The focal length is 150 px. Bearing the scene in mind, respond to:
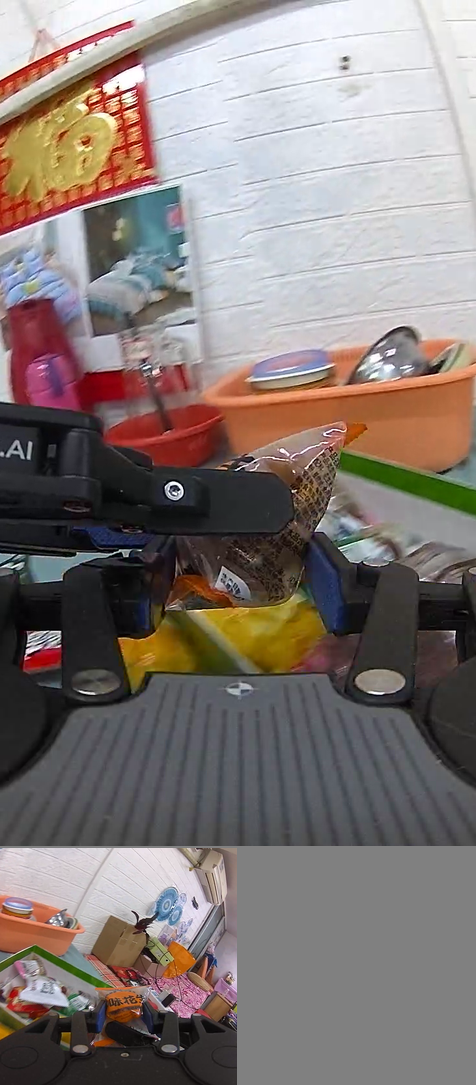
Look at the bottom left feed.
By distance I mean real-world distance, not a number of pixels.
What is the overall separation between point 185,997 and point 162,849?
111.5cm

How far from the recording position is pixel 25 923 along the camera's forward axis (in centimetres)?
32.4

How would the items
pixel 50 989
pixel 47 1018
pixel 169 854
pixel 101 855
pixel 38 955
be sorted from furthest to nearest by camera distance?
pixel 169 854 → pixel 101 855 → pixel 38 955 → pixel 50 989 → pixel 47 1018

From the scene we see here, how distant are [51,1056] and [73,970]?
0.326m

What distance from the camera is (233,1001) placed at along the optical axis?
206.4 cm

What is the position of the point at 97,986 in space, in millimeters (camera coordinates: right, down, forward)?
(-54, 50, 377)

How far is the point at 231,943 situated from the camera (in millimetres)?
2897

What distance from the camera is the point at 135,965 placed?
1.017 metres

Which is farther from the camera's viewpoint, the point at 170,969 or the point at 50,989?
the point at 170,969

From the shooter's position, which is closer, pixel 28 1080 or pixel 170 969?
pixel 28 1080

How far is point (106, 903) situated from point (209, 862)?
3.335 feet

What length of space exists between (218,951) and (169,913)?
2767mm

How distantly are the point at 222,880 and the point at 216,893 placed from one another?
0.594ft

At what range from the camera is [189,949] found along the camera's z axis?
2107mm

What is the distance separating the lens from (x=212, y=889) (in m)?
1.187

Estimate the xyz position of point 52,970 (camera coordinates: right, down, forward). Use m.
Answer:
(-0.173, 0.010, 0.368)

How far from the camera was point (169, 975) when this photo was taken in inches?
50.42

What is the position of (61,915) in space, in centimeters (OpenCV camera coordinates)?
(-17.3, -15.6, 41.8)

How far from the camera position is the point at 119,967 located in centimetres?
90.0

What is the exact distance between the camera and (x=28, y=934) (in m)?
0.354

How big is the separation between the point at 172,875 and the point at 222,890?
2.709 ft

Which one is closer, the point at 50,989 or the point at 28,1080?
the point at 28,1080

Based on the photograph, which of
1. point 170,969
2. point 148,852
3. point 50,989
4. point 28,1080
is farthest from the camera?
point 170,969
